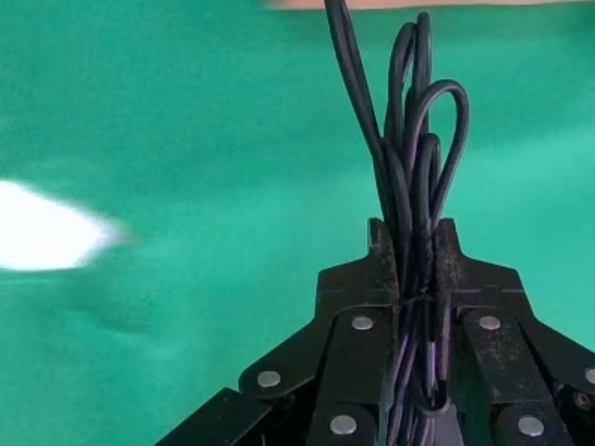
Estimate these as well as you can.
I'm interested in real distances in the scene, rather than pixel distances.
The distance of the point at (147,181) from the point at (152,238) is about 1 in.
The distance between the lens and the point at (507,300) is 5 in.
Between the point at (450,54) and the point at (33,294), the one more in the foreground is the point at (33,294).
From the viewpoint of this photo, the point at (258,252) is 11 in away.
